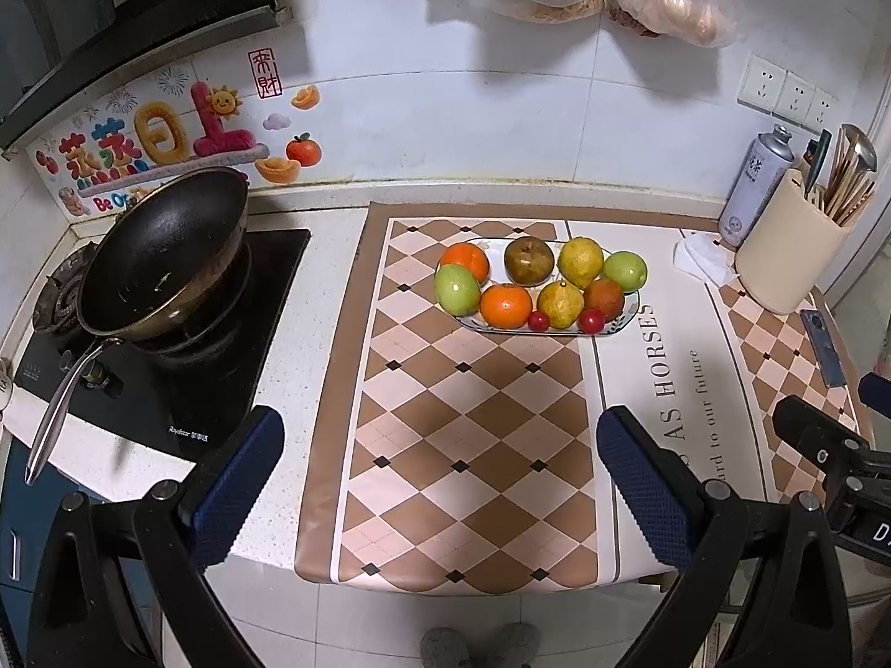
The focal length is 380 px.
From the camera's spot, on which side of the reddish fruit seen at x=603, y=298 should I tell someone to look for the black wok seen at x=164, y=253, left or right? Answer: left
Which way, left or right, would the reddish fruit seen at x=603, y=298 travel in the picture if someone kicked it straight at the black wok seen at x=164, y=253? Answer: left
